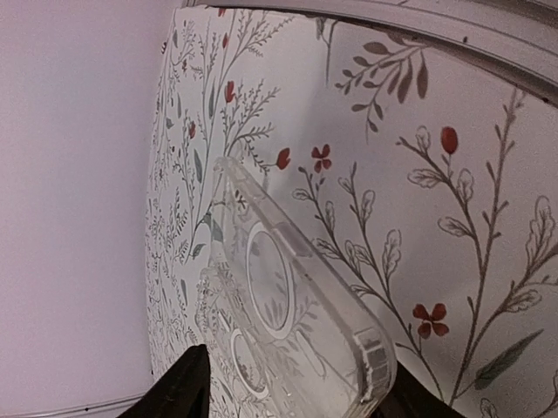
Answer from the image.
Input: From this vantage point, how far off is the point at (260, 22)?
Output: 5.8 inches
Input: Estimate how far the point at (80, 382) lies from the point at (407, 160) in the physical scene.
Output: 39.9 inches
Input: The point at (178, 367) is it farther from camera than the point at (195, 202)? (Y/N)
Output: N
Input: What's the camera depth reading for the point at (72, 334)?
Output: 21.2 inches
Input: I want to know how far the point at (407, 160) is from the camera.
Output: 3.5 inches
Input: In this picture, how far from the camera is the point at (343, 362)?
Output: 4.6 inches
